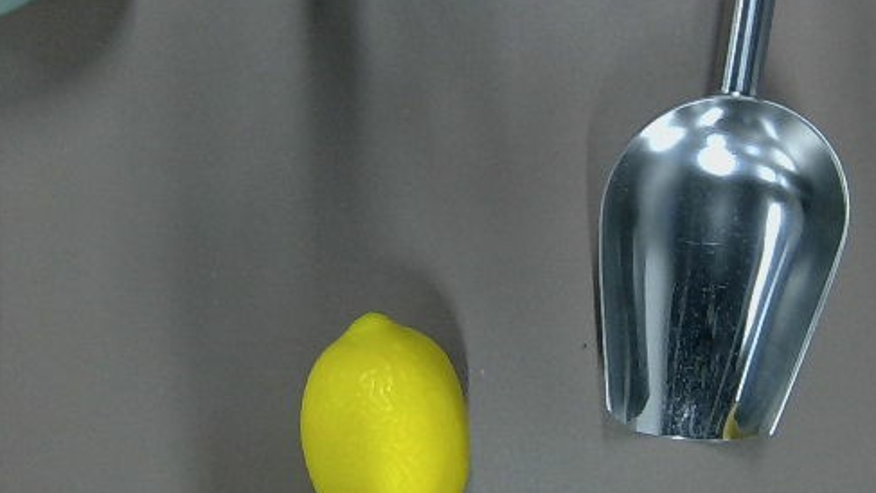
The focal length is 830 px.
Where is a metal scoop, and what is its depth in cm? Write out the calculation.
Location: (725, 195)
Edge pixels: (628, 145), (828, 145)
Span in the image = 828 - 628 = 200 px
True span ≈ 7.6 cm
Distance from the camera = focal length · true span / span in the image = 830 · 7.6 / 200 = 31.5 cm
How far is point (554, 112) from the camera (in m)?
0.37
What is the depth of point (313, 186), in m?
0.37
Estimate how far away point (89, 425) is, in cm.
36.2
